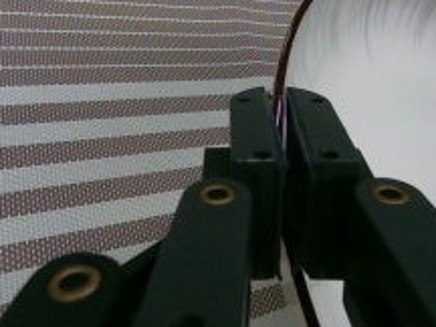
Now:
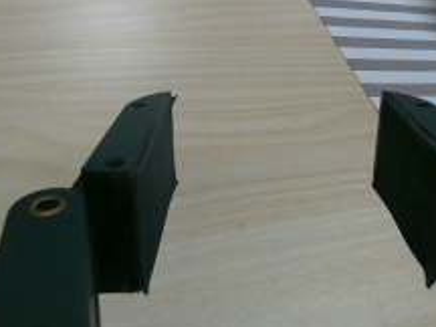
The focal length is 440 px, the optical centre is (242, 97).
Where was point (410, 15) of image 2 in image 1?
[30, 127]
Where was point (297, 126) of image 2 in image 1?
out of view
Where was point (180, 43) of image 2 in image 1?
out of view
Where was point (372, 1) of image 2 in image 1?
out of view
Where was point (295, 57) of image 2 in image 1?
out of view
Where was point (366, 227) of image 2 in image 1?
out of view
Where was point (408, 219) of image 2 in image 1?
on the gripper
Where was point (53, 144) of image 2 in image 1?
out of view
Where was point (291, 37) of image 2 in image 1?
out of view
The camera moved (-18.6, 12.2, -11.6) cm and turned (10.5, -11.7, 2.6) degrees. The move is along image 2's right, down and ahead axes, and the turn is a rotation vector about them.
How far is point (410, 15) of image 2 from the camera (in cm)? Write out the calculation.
Match in image 1: (30, 127)
Lens distortion: small
Corrected for the turn = (30, 127) rotated by (-10.5, 11.7, -2.6) degrees = (131, 212)
Parallax in x = 131 − 410 = -279 px
Pixels from centre = 131 − 242 = -111 px
Depth = (focal length × move right − pixels from centre × move ahead) / parallax = (440 × (-18.6) − (-111) × (-11.6)) / (-279) = (-8184 − 1287.6) / (-279) = -9471.6 / (-279) = 33.9 cm
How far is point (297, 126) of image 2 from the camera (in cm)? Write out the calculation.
Match in image 1: out of view, so can't triangulate
Estimated depth ≈ 22.0 cm
